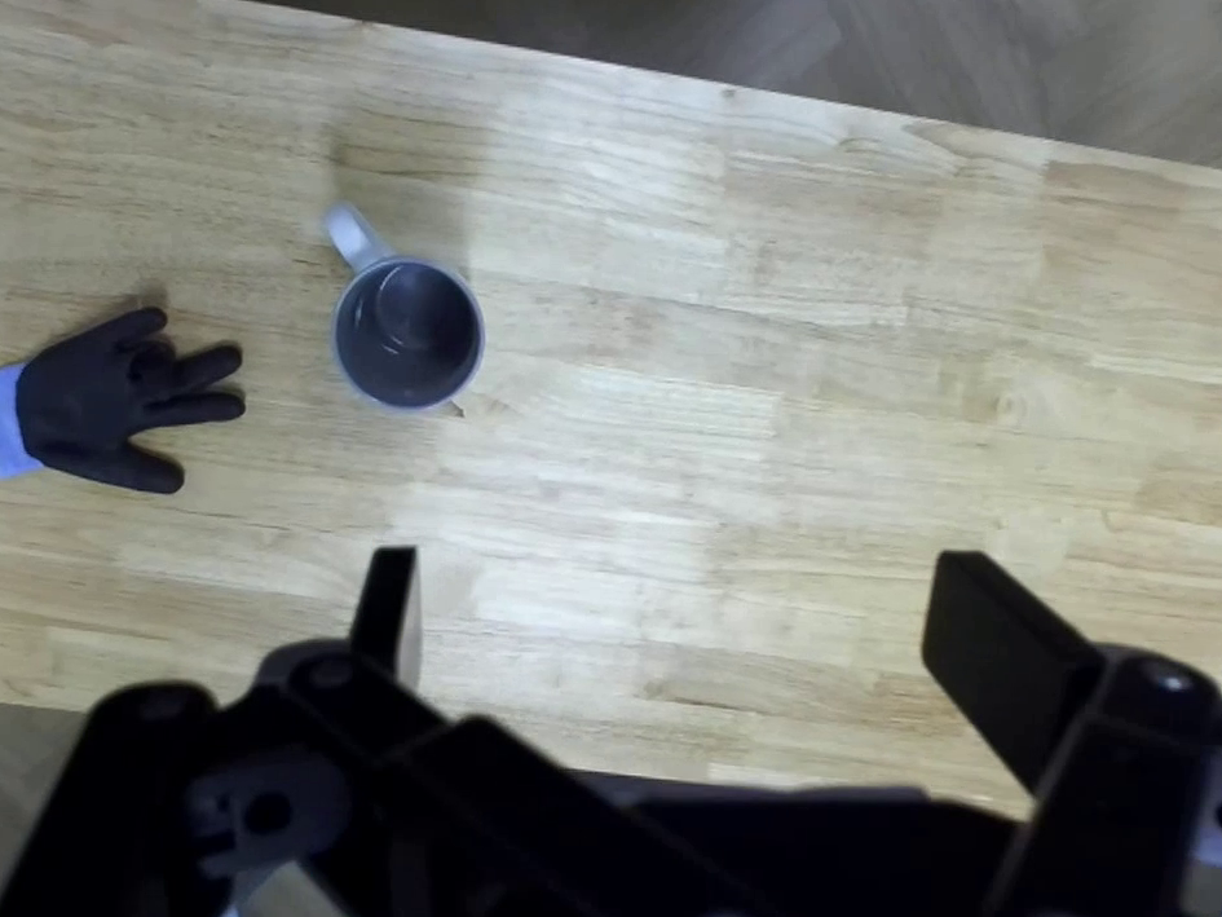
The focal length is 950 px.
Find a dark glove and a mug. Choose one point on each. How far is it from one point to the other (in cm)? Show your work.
Dark glove: pixel (109, 386), depth ~ 62.6 cm
Mug: pixel (407, 331), depth ~ 62.0 cm
Offset in the image plane ~ 20.0 cm
Depth offset = 62.6 - 62.0 = 0.6 cm
Straight-line distance = sqrt(offset in the image plane**2 + depth offset**2) = sqrt(20.0**2 + 0.6**2) = 20.0 cm
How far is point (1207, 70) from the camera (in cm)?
125.4
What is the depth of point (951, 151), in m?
0.613
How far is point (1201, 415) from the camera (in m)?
0.677
